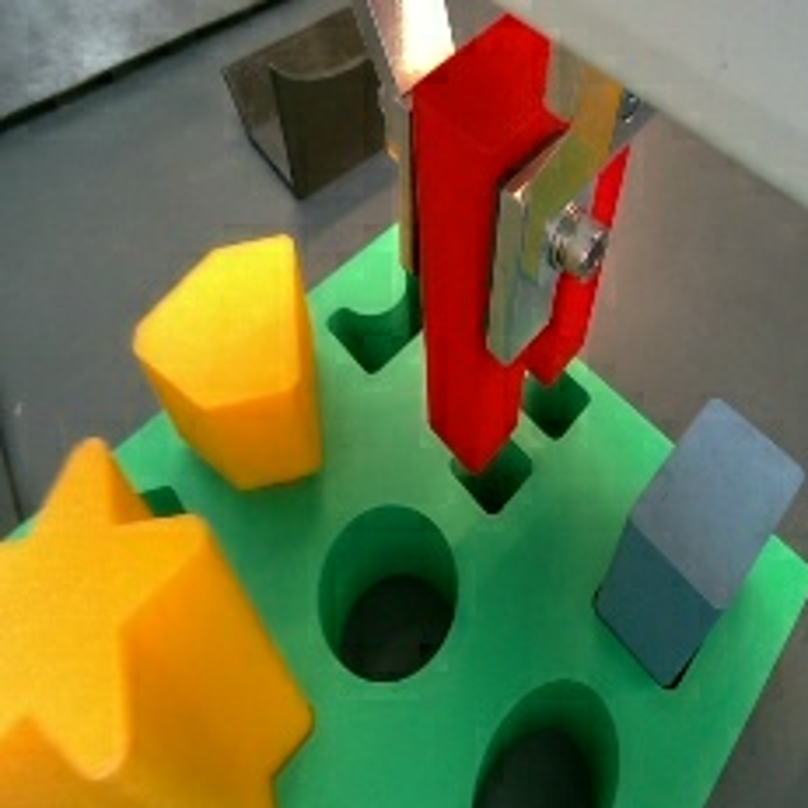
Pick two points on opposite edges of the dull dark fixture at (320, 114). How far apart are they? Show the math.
Real size ≈ 11.3 cm
Edges: (282, 39), (348, 170)
Size in pixels = √((348 - 282)² + (170 - 39)²) = 147 px
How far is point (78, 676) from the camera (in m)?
0.094
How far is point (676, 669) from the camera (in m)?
0.175
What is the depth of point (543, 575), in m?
0.206
